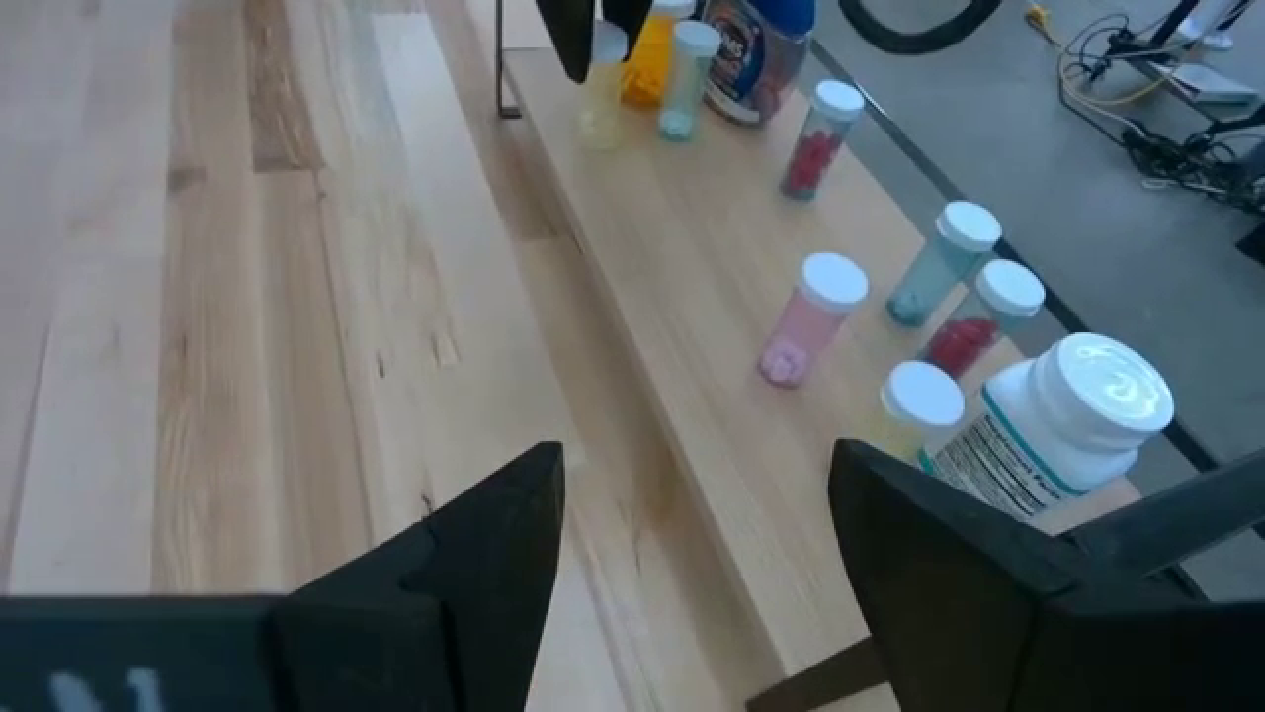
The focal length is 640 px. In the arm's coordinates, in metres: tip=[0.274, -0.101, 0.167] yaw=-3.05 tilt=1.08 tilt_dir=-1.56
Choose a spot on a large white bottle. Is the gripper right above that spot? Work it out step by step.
Large white bottle: at (1058, 426)
Spot straight below the gripper: below the picture
Error right in the picture ≈ 0.137 m
Error up in the picture ≈ 0.065 m
Picture right, in the arm's axes = (cos(yaw), sin(yaw)) = (cos(-3.05), sin(-3.05)) = (-0.996, -0.091)
Picture up, in the arm's axes = (-sin(yaw), cos(yaw)) = (0.091, -0.996)
Move = error right * picture right + error up * picture up = 0.137 * (-0.996, -0.091) + 0.065 * (0.091, -0.996) = (-0.131, -0.077) m
Target = tip + move = (0.274, -0.101) + (-0.131, -0.077) = (0.143, -0.178) m
Length of the move = sqrt((-0.131)^2 + (-0.077)^2) = 0.152 m
Lined up (within 0.02 m)? 0.152 >= 0.02, so no
